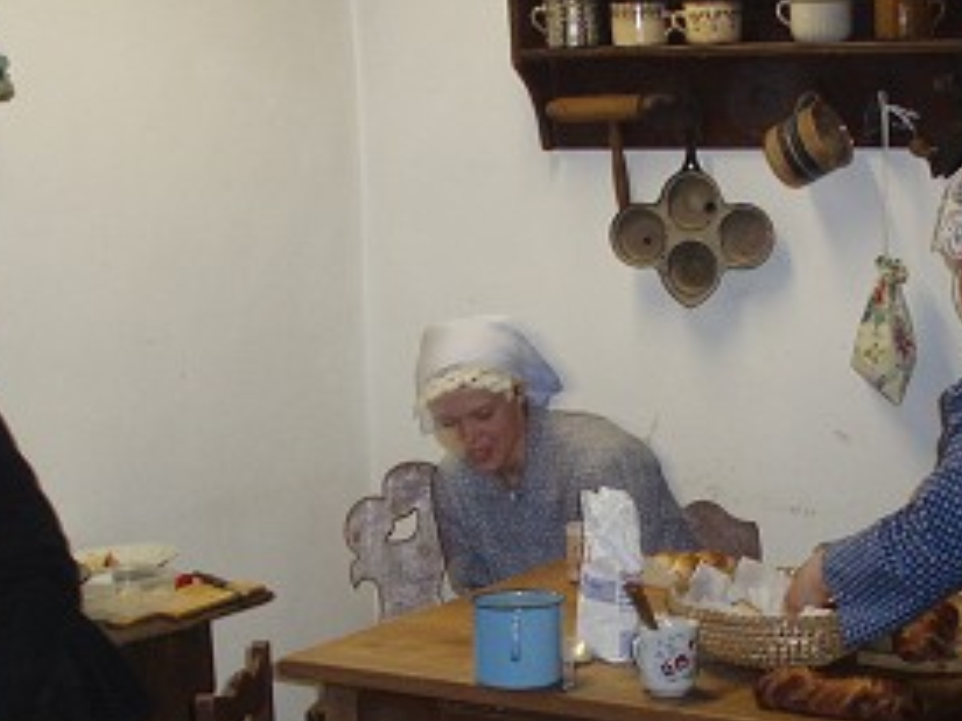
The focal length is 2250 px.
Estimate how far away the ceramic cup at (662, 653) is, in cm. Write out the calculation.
Edges: (666, 619), (666, 700)
Actual size ≈ 10.7 cm
Size in pixels = 700 - 619 = 81 px
Distance from the camera = focal length * actual size / size in pixels = 2250 * 10.7 / 81 = 297.2 cm
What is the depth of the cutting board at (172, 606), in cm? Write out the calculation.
Edges: (82, 592), (259, 590)
Actual size ≈ 30.2 cm
Size in pixels = sqrt((259 - 82)^2 + (592 - 590)^2) = 177 px
Distance from the camera = focal length * actual size / size in pixels = 2250 * 30.2 / 177 = 383.9 cm
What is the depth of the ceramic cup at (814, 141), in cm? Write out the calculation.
Edges: (768, 166), (842, 119)
Actual size ≈ 16.2 cm
Size in pixels = sqrt((842 - 768)^2 + (166 - 119)^2) = 88 px
Distance from the camera = focal length * actual size / size in pixels = 2250 * 16.2 / 88 = 414.2 cm
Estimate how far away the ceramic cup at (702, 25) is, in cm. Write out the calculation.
Edges: (673, 22), (741, 22)
Actual size ≈ 12.7 cm
Size in pixels = 741 - 673 = 68 px
Distance from the camera = focal length * actual size / size in pixels = 2250 * 12.7 / 68 = 420.2 cm
